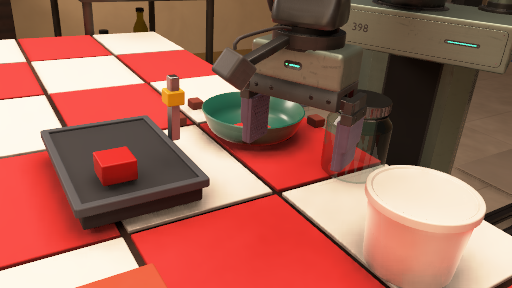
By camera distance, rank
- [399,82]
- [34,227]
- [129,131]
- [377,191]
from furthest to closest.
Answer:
1. [399,82]
2. [129,131]
3. [34,227]
4. [377,191]

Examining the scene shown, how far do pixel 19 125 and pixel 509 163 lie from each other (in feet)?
8.064

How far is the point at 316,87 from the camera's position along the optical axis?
41.6 centimetres

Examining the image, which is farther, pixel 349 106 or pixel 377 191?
pixel 377 191

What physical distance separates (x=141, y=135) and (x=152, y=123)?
0.122 feet

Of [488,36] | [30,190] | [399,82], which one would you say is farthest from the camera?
[399,82]

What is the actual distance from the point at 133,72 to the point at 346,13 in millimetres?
738

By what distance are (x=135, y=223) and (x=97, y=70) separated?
623mm

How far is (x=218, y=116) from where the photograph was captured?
0.783 meters

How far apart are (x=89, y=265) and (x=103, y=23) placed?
3.175 meters

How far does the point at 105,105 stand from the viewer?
0.830m

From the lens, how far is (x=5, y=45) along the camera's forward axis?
1178mm

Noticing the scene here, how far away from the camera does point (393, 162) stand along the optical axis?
126.8cm

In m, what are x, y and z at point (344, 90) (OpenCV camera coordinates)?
(0.082, -0.049, 0.417)

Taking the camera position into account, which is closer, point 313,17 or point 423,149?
point 313,17

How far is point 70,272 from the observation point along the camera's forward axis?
43.2 centimetres

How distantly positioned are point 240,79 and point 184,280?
0.202 meters

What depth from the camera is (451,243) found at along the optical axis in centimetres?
40.9

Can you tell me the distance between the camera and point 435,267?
16.59 inches

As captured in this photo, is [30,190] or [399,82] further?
[399,82]

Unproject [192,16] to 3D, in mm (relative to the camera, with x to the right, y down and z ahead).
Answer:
(-512, -1028, 3641)

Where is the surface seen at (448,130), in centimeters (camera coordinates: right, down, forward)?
(50.2, -3.5, 117.8)

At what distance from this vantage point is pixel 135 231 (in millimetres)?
503
